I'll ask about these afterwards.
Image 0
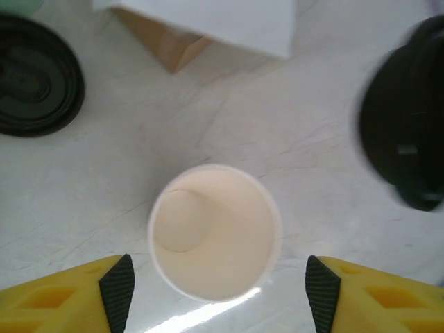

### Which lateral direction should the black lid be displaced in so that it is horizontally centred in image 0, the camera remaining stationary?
Right.

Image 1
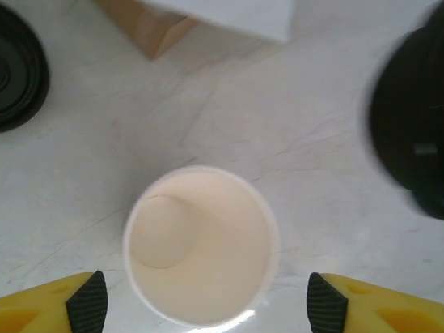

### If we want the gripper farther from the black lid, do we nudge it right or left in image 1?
Right.

